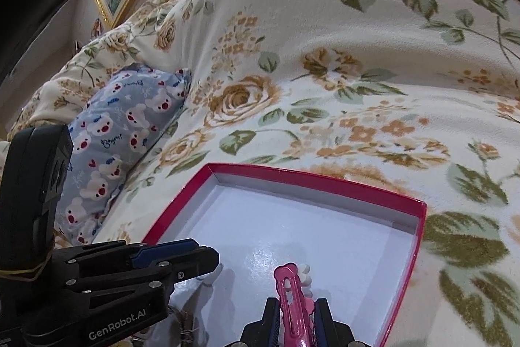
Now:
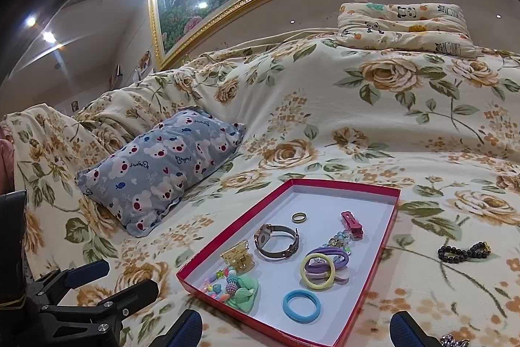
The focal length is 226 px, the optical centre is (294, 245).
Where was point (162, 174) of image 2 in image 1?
[88, 170]
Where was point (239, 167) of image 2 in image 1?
[184, 127]
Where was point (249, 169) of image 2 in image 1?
[193, 129]
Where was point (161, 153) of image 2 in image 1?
[84, 144]
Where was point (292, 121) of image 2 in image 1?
[241, 52]
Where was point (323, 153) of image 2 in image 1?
[288, 91]
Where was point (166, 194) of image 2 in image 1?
[100, 192]
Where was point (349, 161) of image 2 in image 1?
[328, 102]
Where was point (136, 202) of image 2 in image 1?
[69, 215]
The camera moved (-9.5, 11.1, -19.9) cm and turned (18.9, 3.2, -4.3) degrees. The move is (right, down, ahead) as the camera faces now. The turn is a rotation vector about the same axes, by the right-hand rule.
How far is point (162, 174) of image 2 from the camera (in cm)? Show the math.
In image 1: (88, 170)
Lens distortion: too large to triangulate
Estimated depth ≈ 54.8 cm
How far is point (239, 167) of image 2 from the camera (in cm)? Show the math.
In image 1: (184, 127)
Lens distortion: too large to triangulate
Estimated depth ≈ 69.9 cm
